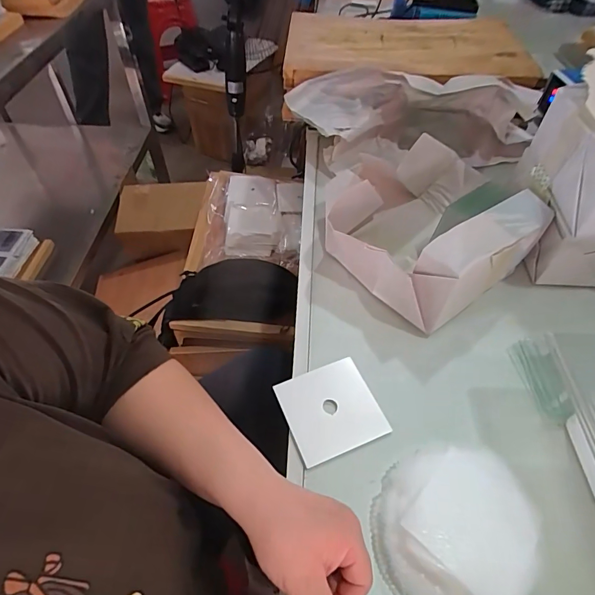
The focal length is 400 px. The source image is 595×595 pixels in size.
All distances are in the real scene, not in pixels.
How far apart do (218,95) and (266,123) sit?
243mm

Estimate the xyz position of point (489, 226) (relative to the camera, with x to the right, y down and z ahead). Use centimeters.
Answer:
(22.8, -8.4, 47.6)

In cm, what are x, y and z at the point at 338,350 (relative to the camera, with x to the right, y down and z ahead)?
(5.0, 6.4, 48.6)

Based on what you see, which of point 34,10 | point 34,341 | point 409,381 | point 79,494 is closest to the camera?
point 79,494

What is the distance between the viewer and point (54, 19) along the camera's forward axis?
1061 mm

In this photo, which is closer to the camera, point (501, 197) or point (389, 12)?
point (501, 197)

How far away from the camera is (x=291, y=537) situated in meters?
0.28

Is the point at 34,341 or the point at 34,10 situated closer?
the point at 34,341

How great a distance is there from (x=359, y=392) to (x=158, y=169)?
1.72 m

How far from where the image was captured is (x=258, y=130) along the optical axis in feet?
6.18

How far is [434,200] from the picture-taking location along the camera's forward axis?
0.65m

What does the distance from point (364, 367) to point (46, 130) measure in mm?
1726

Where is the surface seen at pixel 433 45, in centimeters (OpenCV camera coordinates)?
(27.4, -50.7, 80.5)

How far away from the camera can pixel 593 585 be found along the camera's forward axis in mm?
342

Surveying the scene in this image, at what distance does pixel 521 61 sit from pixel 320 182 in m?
0.48

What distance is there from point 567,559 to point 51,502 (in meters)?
0.41

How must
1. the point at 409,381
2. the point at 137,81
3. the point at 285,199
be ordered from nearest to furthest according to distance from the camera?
the point at 409,381
the point at 285,199
the point at 137,81

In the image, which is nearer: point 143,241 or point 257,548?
point 257,548

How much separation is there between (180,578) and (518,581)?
0.857 ft

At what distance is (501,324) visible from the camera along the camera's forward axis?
511mm

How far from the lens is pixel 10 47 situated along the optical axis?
911 mm

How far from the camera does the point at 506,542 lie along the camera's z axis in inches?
12.98

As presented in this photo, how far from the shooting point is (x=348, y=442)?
0.41 metres
